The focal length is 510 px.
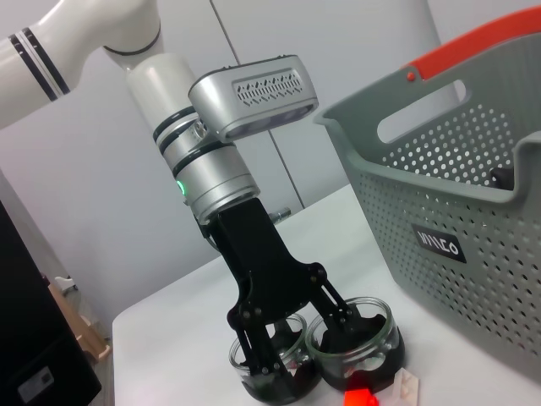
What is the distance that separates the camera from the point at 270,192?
0.904 metres

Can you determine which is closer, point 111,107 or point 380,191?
point 380,191

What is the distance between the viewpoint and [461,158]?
56.5cm

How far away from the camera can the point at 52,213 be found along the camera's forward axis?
807mm

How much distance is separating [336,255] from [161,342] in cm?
24.7

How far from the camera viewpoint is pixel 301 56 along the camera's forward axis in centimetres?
86.2

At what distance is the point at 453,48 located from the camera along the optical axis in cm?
53.0

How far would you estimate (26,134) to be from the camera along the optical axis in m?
0.771

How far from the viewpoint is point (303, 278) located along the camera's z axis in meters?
0.417

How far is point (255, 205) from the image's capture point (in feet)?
1.400

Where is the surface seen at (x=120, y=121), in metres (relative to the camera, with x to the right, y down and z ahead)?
(-0.242, -0.132, 0.803)

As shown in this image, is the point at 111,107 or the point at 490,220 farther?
the point at 111,107

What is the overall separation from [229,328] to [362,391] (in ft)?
0.791

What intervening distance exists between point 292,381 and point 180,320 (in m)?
0.307

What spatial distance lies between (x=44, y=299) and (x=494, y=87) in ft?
2.203

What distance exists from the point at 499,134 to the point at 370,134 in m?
0.153

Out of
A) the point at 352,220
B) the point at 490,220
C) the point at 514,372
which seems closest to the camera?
the point at 490,220

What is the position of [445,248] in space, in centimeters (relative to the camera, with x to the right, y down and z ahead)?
(11.7, 2.9, 35.5)

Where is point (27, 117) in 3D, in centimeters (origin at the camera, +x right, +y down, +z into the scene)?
(-36.8, -13.1, 76.7)

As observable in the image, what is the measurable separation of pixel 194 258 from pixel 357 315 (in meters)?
0.505

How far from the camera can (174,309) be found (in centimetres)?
72.1

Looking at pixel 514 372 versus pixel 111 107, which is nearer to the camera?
pixel 514 372

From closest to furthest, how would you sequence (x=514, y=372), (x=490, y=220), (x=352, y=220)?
1. (x=490, y=220)
2. (x=514, y=372)
3. (x=352, y=220)
